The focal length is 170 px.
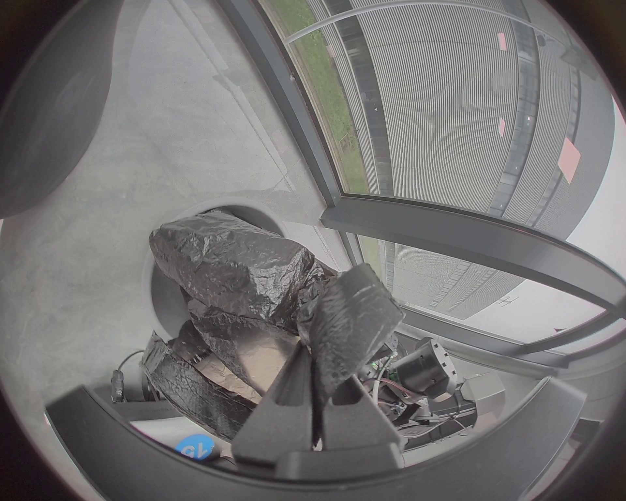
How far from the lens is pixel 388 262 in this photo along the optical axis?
1076 millimetres

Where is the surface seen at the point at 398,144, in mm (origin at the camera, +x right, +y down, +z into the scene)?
(270, -337, 444)

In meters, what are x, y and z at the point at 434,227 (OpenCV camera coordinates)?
(0.420, -0.085, 0.508)

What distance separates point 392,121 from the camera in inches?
15.37

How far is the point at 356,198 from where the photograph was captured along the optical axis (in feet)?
2.37

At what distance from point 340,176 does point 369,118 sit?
28.2 cm

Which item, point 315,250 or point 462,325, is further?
point 462,325

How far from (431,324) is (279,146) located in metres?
1.99

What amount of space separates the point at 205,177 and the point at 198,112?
159 millimetres

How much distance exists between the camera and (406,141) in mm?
421

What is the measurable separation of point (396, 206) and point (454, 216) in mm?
223

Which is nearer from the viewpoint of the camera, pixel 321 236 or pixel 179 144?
pixel 179 144

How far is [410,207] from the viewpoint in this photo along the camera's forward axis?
1.921ft

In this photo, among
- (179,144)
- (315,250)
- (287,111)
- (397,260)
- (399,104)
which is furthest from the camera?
(397,260)

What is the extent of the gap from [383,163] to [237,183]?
48.6cm

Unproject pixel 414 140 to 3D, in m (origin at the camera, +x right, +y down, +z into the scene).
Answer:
(0.303, -0.334, 0.404)

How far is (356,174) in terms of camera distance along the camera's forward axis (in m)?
0.64

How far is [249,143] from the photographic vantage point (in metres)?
0.40

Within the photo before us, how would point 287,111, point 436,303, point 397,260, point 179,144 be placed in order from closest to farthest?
point 179,144 < point 287,111 < point 397,260 < point 436,303

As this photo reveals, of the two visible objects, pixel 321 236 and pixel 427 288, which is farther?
pixel 427 288

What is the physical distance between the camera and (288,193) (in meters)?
0.56

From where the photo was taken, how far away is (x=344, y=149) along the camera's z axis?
558 mm

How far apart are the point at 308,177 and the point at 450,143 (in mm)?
492
